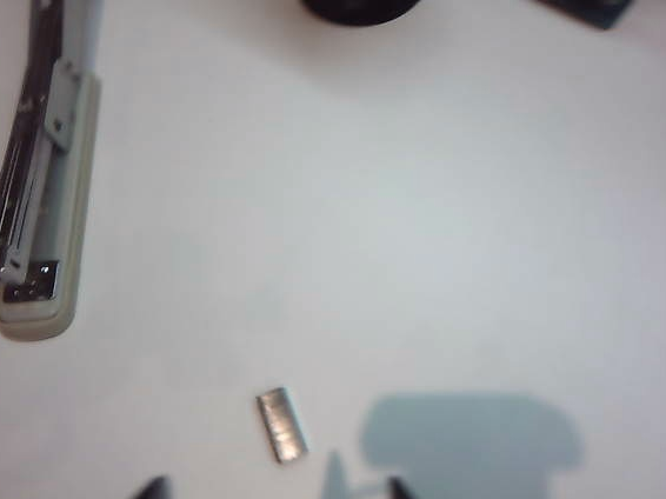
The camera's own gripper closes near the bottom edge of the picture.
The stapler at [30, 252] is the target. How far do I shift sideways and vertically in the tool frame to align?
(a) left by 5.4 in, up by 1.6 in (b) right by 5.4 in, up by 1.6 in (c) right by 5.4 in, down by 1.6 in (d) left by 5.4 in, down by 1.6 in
(d)
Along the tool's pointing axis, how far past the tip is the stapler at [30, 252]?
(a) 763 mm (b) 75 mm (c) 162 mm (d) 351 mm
(c)
